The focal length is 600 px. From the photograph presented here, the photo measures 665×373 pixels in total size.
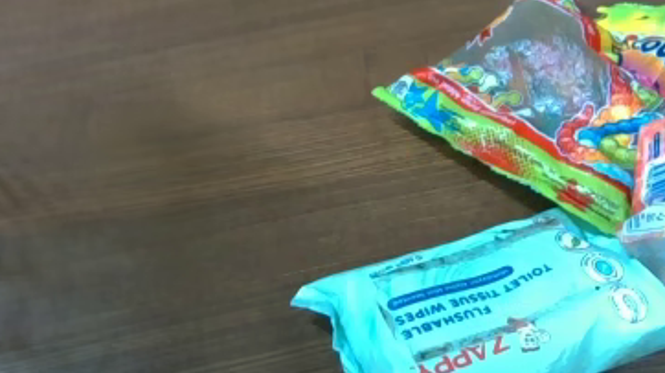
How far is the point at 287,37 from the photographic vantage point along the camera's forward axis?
0.390 m

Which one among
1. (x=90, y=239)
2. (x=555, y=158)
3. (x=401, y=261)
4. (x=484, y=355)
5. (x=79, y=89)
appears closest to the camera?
(x=484, y=355)

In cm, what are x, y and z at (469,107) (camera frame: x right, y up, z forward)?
(6.7, 3.9, 29.3)

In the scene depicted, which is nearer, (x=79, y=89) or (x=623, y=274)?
(x=623, y=274)

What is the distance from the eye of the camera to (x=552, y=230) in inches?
9.06

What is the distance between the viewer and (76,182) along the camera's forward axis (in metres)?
0.317

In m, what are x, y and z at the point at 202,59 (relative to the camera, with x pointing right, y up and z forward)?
(-0.082, 0.080, 0.381)

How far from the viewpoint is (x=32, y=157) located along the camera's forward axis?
335mm

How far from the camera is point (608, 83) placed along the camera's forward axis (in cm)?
27.6

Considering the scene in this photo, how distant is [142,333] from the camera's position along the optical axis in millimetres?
253

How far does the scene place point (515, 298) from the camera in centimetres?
20.9

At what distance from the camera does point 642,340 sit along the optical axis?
200 mm

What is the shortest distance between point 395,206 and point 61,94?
224mm

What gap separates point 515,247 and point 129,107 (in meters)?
0.240

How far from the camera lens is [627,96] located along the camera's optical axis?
272 millimetres

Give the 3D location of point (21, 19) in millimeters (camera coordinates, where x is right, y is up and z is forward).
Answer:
(-223, 120, 434)

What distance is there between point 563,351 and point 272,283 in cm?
12.4

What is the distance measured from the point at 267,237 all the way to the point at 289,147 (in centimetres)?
6.0

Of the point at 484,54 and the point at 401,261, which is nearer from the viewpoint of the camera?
the point at 401,261

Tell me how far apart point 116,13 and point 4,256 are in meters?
0.209

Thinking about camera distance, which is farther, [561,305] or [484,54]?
[484,54]

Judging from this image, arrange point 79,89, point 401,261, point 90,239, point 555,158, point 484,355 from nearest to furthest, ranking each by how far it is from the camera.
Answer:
point 484,355 → point 401,261 → point 555,158 → point 90,239 → point 79,89

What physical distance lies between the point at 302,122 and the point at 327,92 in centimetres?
2.8
